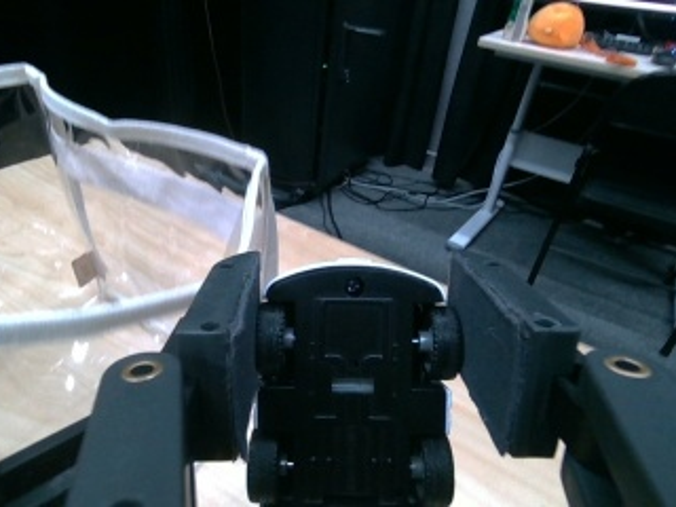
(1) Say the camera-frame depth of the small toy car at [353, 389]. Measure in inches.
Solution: 3.6 in.
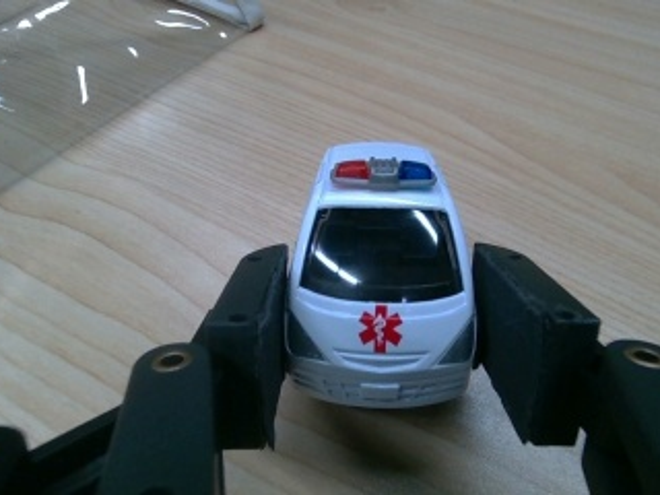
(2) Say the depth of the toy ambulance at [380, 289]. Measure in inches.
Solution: 3.2 in.
